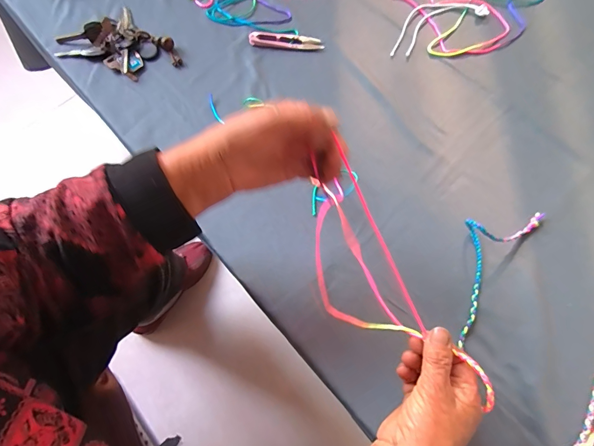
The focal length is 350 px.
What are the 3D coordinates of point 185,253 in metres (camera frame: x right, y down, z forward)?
(-0.255, 0.070, 0.798)

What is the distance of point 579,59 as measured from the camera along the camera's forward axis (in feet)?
1.62

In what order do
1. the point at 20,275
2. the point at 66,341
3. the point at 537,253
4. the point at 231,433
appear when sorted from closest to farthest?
the point at 20,275
the point at 66,341
the point at 537,253
the point at 231,433

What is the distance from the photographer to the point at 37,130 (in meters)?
1.19

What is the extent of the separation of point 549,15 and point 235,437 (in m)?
0.96

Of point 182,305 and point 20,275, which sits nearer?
point 20,275

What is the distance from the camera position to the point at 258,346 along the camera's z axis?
810 mm

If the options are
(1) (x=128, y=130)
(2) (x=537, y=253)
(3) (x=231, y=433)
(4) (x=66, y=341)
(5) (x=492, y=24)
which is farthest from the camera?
(3) (x=231, y=433)

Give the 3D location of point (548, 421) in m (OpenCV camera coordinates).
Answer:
(0.250, 0.198, 0.349)

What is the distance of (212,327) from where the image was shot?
802mm

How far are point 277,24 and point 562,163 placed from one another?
0.42 metres

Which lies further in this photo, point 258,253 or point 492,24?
point 492,24

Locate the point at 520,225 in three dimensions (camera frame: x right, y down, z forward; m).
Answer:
(0.263, 0.003, 0.413)

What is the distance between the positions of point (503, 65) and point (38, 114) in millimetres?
1324

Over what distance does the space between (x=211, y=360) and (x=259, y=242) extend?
19.84 inches

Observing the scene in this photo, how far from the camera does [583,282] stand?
395mm

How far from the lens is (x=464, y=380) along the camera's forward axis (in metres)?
0.30

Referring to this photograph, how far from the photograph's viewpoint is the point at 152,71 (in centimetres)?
48.7

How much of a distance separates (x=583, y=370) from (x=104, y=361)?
1.769ft

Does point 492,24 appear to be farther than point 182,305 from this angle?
No

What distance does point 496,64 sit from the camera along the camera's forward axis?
49.2 centimetres

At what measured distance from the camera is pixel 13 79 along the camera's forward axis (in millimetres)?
1063

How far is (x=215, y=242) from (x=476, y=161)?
33.7 centimetres
